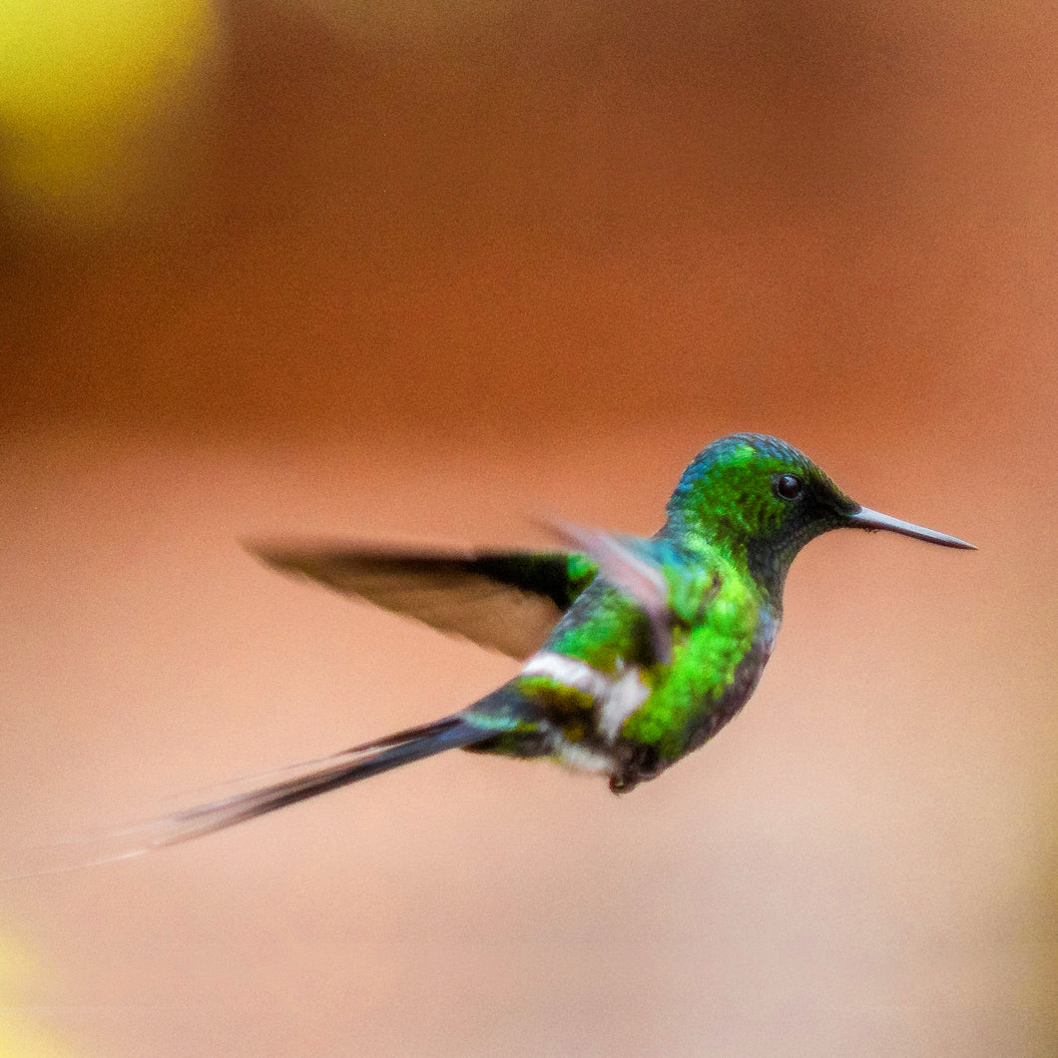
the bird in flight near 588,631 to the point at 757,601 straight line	0.017 m
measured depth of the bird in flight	0.153 m
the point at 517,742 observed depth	0.149 m
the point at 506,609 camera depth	0.175 m
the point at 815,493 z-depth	0.149 m
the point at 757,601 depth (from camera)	0.150 m
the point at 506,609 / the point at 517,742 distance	0.029 m
